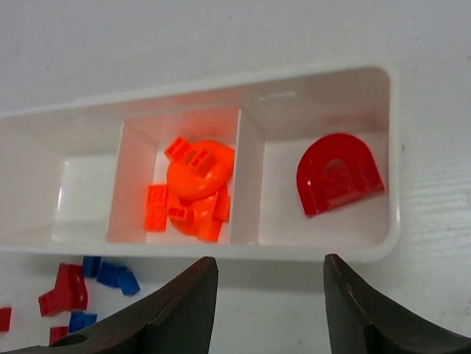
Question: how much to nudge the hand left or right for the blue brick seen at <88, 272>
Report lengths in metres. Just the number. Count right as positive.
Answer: -0.138

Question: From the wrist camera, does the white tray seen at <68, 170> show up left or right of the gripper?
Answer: left

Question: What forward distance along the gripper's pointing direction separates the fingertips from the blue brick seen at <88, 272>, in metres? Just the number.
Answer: 0.071

